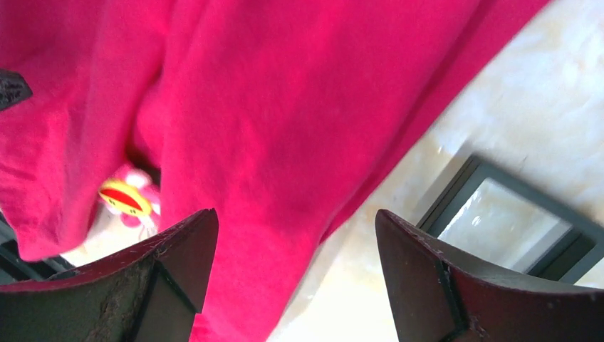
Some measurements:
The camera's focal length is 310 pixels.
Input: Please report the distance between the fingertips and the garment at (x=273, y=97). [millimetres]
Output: 60 mm.
